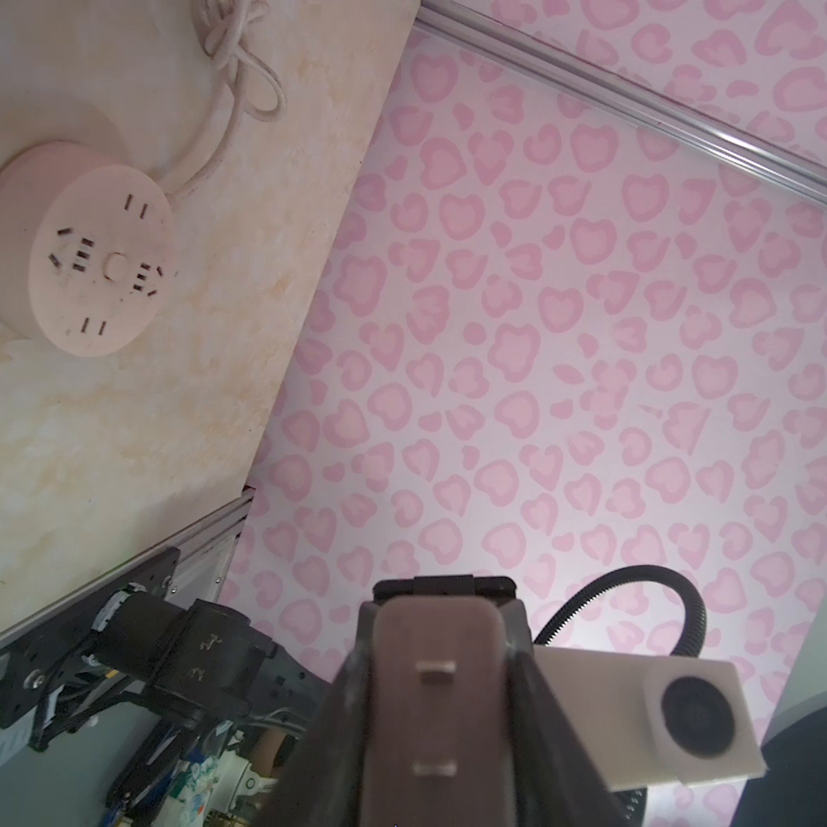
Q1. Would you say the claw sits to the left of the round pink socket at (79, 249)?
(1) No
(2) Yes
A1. (1) No

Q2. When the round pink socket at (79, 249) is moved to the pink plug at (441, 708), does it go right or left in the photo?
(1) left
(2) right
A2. (2) right

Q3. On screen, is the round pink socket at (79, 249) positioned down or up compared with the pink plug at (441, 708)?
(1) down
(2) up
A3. (2) up

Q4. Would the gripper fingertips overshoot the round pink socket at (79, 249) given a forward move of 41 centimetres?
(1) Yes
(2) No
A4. (1) Yes

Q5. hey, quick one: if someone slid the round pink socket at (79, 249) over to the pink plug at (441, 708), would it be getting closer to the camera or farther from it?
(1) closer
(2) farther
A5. (1) closer

